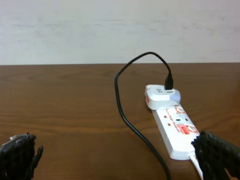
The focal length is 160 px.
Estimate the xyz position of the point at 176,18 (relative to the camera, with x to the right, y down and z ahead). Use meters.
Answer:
(0.188, -0.240, 0.553)

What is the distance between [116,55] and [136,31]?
4.24 inches

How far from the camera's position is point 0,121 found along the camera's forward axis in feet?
1.089

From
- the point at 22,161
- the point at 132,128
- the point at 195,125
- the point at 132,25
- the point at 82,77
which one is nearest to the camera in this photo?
the point at 22,161

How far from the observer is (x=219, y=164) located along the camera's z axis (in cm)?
7.8

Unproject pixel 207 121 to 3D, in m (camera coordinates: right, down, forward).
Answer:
(0.187, 0.068, 0.356)

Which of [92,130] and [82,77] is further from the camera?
[82,77]

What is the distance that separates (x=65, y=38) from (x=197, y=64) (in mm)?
491

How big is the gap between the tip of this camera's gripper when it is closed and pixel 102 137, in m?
0.222

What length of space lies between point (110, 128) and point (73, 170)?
0.357 feet

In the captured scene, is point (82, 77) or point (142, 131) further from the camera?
point (82, 77)

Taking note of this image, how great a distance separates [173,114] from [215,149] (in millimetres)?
264

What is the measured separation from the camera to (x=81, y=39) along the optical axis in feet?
1.823

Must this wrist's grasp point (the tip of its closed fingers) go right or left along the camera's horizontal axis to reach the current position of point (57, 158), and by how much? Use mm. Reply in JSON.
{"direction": "left", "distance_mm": 99}

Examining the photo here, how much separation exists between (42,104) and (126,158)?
0.803 feet

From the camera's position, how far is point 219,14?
0.557m

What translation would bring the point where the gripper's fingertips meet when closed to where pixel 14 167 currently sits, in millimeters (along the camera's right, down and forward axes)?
(-45, 3, -20)

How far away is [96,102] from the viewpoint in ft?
1.311

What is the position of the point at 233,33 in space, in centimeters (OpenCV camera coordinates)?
(40.3, -20.1, 59.5)

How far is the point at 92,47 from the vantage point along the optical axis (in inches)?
22.63

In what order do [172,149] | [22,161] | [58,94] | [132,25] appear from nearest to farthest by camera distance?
[22,161] < [172,149] < [58,94] < [132,25]

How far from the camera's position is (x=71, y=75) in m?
0.521

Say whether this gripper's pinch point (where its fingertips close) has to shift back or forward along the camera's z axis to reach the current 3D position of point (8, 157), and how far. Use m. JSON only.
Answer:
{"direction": "back", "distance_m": 0.023}

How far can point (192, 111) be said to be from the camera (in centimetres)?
38.6

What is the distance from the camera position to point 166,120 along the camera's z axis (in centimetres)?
31.9

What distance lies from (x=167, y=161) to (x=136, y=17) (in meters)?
0.448
